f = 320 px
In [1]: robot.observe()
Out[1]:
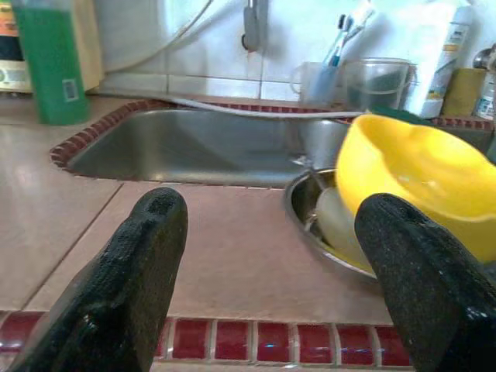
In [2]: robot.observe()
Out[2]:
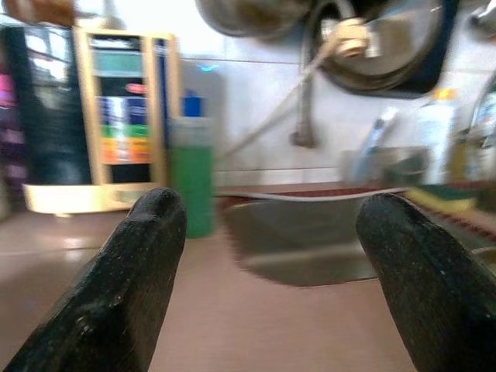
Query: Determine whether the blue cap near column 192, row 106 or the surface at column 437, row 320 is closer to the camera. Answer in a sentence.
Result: Of the two, the blue cap near column 192, row 106 and the surface at column 437, row 320, the one nearest the camera is the surface at column 437, row 320.
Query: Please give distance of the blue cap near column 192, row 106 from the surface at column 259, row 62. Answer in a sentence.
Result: The actual distance between the blue cap near column 192, row 106 and the surface at column 259, row 62 is close to 30.9 centimetres.
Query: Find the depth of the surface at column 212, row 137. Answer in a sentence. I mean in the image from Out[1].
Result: The depth of the surface at column 212, row 137 is 59.9 centimetres.
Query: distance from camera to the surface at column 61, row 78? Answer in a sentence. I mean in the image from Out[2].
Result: The surface at column 61, row 78 appears at a camera distance of 44.0 centimetres.
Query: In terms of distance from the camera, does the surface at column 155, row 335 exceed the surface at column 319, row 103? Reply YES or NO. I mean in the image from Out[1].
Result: NO
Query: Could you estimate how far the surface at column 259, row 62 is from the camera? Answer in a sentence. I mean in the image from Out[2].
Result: The depth at the surface at column 259, row 62 is 67.4 centimetres.
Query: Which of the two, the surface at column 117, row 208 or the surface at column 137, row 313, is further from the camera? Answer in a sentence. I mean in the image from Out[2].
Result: Out of the surface at column 117, row 208 and the surface at column 137, row 313, the one further from the camera is the surface at column 117, row 208.
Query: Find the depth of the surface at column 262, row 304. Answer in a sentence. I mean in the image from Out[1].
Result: The surface at column 262, row 304 has a depth from the camera of 16.9 centimetres.
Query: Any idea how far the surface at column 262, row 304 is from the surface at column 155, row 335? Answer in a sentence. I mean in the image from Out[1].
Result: The distance of the surface at column 262, row 304 from the surface at column 155, row 335 is about 10.1 centimetres.
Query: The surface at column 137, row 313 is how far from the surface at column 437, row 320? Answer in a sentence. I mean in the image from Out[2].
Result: The estimated distance from the surface at column 137, row 313 to the surface at column 437, row 320 is 6.3 centimetres.
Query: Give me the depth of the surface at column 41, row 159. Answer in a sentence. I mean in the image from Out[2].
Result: In camera coordinates, the surface at column 41, row 159 has a depth of 46.8 centimetres.
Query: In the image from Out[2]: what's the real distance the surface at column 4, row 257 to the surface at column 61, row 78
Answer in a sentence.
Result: distance from the surface at column 4, row 257 to the surface at column 61, row 78 is roughly 25.2 centimetres
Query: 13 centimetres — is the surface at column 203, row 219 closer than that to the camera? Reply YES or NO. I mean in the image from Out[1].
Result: NO
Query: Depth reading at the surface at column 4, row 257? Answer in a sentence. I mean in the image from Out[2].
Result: The distance between the lens and the surface at column 4, row 257 is 39.6 centimetres.
